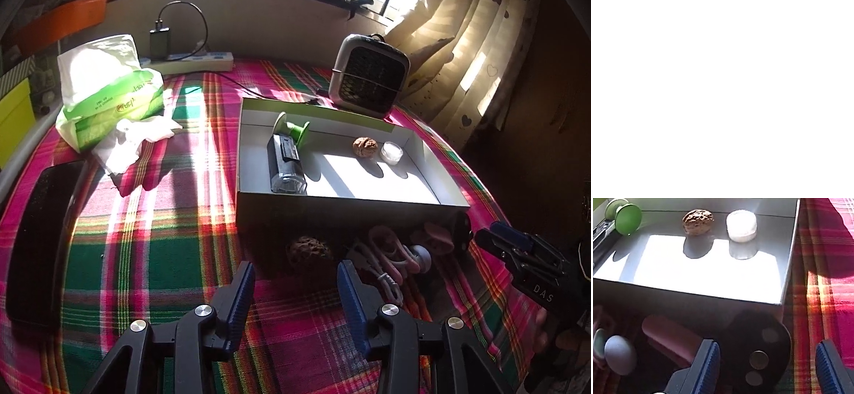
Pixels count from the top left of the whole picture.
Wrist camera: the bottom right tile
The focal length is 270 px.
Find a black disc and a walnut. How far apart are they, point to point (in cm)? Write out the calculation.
Black disc: at (758, 351), depth ≈ 14.1 cm
Walnut: at (698, 222), depth ≈ 23.6 cm
Difference in the image plane ≈ 10.7 cm
Depth difference = 23.6 - 14.1 = 9.5 cm
Straight-line distance = √(difference in the image plane² + depth difference²) = √(10.7² + 9.5²) = 14.3 cm
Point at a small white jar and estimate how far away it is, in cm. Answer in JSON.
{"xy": [742, 225], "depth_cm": 23.7}
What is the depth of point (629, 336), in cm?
17.6
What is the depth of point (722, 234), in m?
0.25
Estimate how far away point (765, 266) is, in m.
0.22
